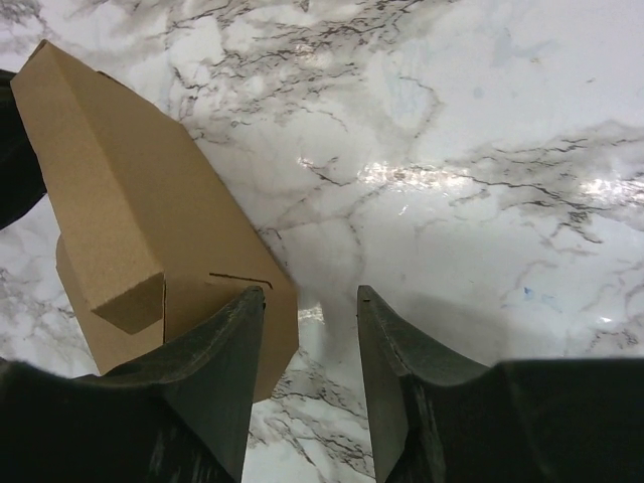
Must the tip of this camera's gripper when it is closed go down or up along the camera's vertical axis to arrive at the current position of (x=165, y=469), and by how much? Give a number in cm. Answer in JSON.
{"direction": "down", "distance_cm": 1.8}

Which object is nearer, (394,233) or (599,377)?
(599,377)

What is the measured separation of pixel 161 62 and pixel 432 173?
18.6 centimetres

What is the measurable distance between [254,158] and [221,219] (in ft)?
0.155

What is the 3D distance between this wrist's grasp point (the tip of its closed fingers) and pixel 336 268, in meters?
0.043

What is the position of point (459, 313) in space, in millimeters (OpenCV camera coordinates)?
(56, 29, 164)

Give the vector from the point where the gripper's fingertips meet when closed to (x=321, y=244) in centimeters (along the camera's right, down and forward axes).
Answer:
(0.4, -1.9, 4.4)

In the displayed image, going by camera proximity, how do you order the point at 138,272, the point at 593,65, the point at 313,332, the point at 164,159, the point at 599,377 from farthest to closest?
the point at 313,332, the point at 164,159, the point at 593,65, the point at 138,272, the point at 599,377

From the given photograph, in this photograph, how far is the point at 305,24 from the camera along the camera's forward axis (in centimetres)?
19.6

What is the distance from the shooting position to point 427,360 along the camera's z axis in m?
0.078

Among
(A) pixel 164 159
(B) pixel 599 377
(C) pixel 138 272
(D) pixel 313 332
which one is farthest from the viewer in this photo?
(D) pixel 313 332

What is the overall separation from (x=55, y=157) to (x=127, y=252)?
5.5cm

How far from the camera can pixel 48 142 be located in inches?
5.72

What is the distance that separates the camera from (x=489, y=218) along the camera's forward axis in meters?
0.158

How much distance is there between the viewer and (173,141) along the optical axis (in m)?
0.202

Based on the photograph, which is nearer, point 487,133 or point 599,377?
point 599,377

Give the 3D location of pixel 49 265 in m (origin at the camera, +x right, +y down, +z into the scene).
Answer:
(-0.218, 0.017, 0.310)

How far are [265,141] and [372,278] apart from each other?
9.2cm

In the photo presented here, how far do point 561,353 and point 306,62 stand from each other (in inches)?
6.74

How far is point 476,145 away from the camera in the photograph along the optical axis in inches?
6.28

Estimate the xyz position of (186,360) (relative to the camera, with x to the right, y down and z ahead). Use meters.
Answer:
(-0.028, 0.024, 0.080)

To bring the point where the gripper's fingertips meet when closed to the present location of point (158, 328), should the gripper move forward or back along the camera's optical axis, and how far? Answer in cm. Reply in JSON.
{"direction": "back", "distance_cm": 2.4}

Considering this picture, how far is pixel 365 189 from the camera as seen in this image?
0.182 metres

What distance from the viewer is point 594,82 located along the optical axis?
140mm

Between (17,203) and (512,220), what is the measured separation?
218mm

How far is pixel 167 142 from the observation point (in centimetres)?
19.4

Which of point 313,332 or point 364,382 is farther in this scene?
point 313,332
